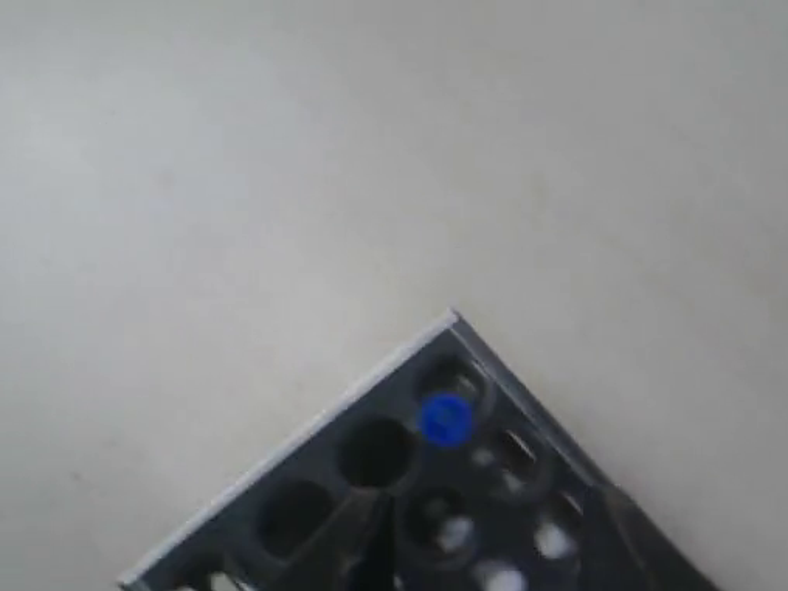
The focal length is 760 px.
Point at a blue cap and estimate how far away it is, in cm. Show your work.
Pixel: (445, 416)
Edges: (446, 393), (446, 447)
Span in pixels = 447 - 393 = 54 px
Real span ≈ 1.2 cm
Depth = focal length * real span / span in pixels = 760 * 1.2 / 54 = 16.9 cm
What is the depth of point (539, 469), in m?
0.200
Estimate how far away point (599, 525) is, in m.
0.105
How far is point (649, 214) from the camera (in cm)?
29.7
